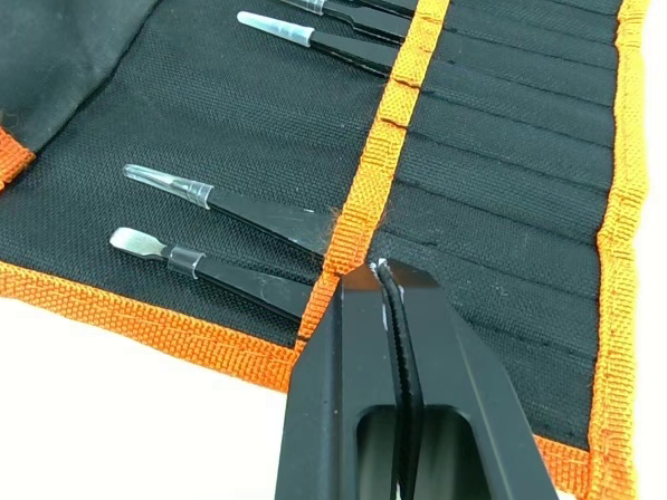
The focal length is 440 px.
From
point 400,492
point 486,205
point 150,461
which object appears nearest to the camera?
point 400,492

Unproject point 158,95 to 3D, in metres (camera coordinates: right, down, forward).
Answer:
(-0.047, -0.042, 0.120)

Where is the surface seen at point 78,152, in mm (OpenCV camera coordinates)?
(-64, -25, 112)

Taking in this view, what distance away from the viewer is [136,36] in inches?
4.98

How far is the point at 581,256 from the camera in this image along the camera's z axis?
4.10 inches

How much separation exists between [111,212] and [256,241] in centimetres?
3.5

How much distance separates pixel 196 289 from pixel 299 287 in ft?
0.076

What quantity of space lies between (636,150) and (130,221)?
129 mm

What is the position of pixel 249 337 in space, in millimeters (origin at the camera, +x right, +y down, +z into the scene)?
(-18, 19, 95)

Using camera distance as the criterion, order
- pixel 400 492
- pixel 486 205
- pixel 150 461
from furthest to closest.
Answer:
pixel 486 205 > pixel 150 461 > pixel 400 492

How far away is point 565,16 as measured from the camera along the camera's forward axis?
0.442ft

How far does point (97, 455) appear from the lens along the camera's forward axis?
88 millimetres

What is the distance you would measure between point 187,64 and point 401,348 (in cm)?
10.0

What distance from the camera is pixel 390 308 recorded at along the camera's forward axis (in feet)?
0.261

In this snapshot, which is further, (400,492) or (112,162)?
(112,162)

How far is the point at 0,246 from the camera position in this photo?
10.0 centimetres

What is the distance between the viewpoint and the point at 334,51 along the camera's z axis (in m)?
0.127

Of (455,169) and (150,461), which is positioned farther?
(455,169)

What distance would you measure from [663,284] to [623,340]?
20 mm

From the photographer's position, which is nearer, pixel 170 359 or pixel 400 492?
pixel 400 492

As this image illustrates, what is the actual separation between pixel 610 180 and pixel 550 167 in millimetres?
15

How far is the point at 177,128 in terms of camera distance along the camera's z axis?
4.59 inches

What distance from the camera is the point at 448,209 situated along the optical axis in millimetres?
108
